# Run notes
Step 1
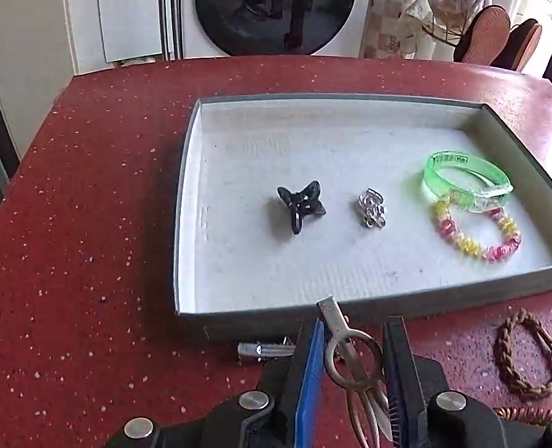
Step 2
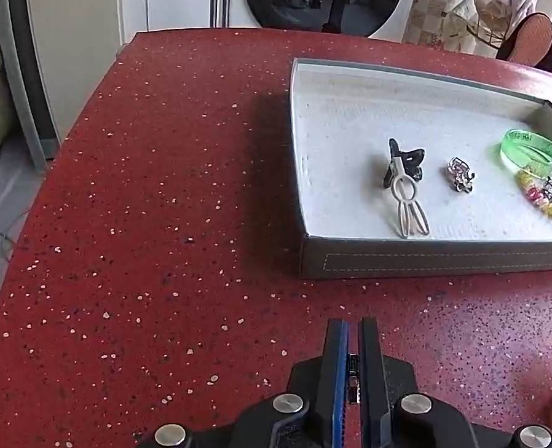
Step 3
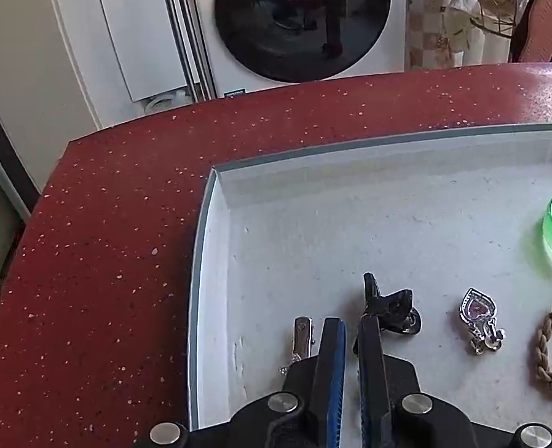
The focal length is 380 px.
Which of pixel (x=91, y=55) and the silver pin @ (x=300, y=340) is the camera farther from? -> Pixel (x=91, y=55)
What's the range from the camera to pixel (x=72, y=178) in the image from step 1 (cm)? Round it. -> 30 centimeters
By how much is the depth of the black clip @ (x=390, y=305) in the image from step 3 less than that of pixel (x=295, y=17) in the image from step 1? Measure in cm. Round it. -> 90 centimeters
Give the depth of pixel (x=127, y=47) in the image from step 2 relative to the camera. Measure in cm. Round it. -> 41 centimeters
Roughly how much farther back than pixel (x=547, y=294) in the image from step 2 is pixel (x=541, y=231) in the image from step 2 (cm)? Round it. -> 3 centimeters
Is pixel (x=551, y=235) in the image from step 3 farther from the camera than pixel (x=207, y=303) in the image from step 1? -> No
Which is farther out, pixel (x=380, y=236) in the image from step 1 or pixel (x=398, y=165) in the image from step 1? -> Pixel (x=398, y=165) in the image from step 1
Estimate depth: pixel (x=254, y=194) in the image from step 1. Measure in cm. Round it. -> 28 centimeters
